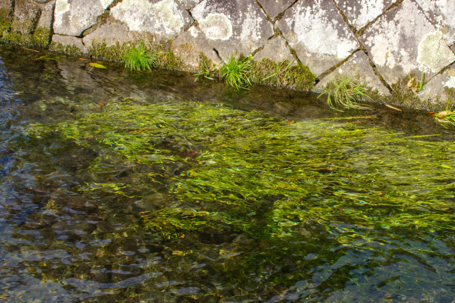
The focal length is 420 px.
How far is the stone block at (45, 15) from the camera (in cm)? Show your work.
Edges: (51, 0), (47, 29)
Physical span ~ 36.4 cm
Span in pixels = sqrt((51 - 47)**2 + (29 - 0)**2) = 29 px
Depth = focal length * physical span / span in pixels = 420 * 36.4 / 29 = 527.2 cm
